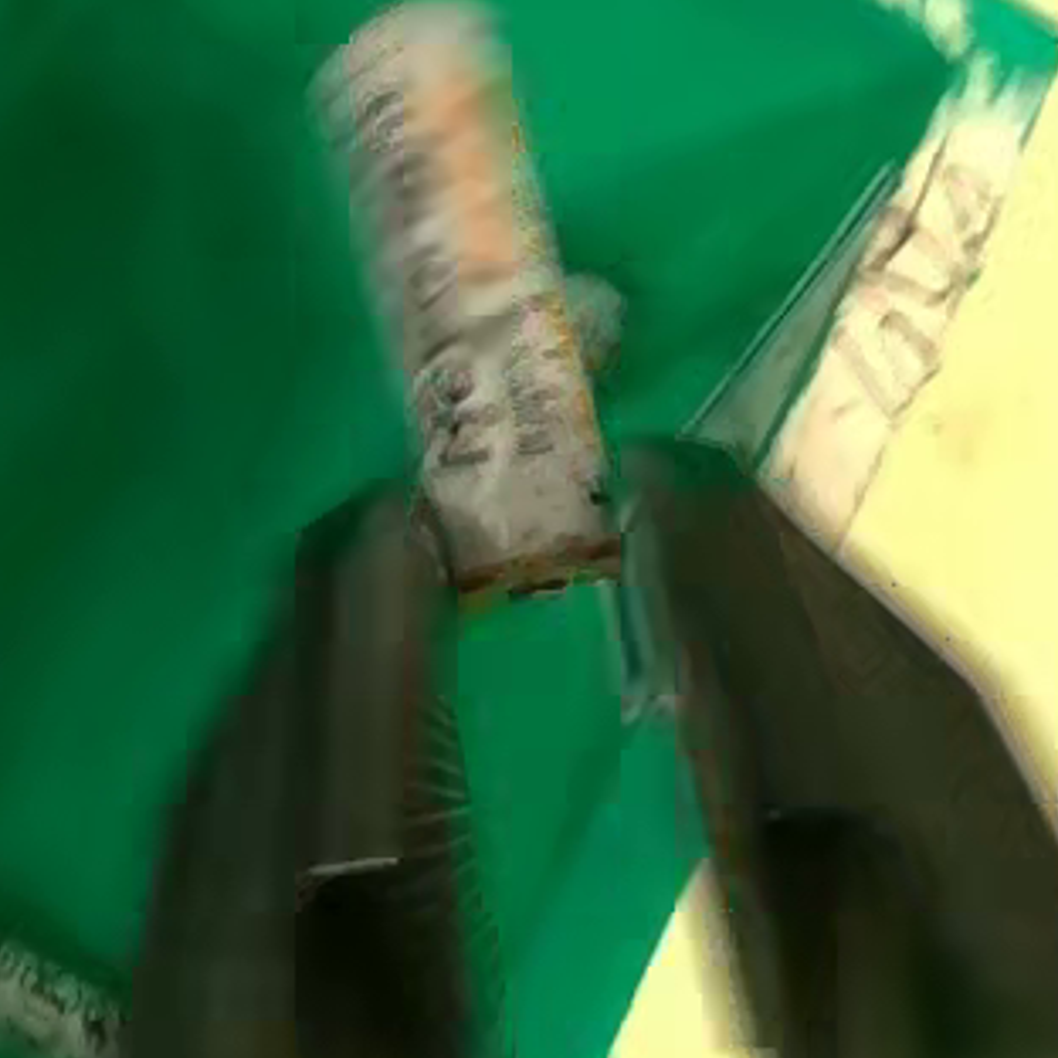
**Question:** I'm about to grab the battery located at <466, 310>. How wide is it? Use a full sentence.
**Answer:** The battery located at <466, 310> is roughly 1.5 cm across.

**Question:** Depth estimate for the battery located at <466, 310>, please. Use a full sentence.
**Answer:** Along the camera's viewing axis, the battery located at <466, 310> is 10.4 cm out.

